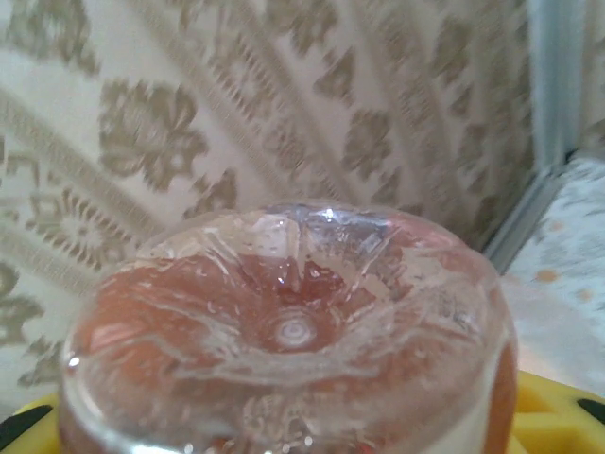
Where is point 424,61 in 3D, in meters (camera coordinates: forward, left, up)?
(0.355, -0.116, 0.162)

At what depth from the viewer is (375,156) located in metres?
0.36

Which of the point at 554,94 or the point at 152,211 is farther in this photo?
the point at 554,94

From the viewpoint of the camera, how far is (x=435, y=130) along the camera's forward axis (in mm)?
405

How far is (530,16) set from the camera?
448mm

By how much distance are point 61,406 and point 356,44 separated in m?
0.31

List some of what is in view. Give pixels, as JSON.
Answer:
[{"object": "tinted bottle", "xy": [293, 331]}]

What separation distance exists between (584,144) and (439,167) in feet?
1.07

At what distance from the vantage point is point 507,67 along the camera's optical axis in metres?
0.46

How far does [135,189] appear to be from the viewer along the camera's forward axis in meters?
0.23

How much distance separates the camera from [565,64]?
1.620 ft

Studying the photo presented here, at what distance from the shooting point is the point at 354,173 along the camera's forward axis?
348 millimetres

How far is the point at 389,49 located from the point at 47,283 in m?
0.31

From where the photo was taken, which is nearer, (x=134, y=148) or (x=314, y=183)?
(x=134, y=148)

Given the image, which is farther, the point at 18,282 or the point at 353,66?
the point at 353,66

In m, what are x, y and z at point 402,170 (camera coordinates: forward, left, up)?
(0.392, -0.103, 0.061)

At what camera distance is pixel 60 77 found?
186mm

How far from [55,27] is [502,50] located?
45.5cm
